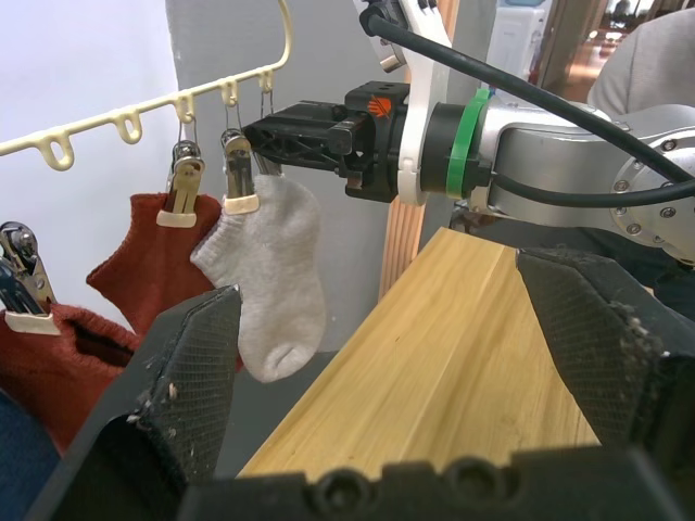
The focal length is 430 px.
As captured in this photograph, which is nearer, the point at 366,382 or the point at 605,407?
the point at 605,407

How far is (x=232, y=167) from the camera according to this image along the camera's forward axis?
229 mm

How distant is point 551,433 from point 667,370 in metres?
0.371

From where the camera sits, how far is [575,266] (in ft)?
0.279

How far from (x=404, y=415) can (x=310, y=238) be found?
0.195 metres

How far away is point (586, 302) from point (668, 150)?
0.491ft

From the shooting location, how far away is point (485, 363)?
0.441m

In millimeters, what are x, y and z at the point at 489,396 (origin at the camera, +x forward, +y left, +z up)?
(406, -135, -128)

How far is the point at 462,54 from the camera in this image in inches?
6.39

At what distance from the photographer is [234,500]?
2.18 inches

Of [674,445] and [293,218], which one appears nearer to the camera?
[674,445]

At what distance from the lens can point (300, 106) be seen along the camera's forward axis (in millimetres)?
249

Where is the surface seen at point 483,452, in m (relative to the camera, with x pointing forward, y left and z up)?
(0.356, -0.115, -0.159)

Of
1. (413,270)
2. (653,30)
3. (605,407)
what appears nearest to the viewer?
(605,407)

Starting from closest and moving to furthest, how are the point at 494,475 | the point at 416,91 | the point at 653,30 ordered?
1. the point at 494,475
2. the point at 416,91
3. the point at 653,30

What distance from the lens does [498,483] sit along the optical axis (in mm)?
52

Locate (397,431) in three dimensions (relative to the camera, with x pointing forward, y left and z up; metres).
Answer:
(0.365, -0.044, -0.145)

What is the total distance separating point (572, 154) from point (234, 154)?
0.165 m

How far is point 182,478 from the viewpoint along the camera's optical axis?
6.8 centimetres

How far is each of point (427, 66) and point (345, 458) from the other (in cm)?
28.5

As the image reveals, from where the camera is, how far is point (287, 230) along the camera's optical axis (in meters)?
0.266

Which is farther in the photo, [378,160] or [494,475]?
[378,160]

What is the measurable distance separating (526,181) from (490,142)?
2.6 centimetres
